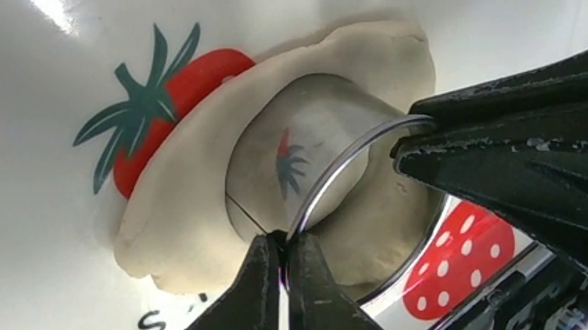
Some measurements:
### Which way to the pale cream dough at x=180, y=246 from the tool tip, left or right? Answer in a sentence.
Relative to the gripper, the pale cream dough at x=180, y=246 is on the left.

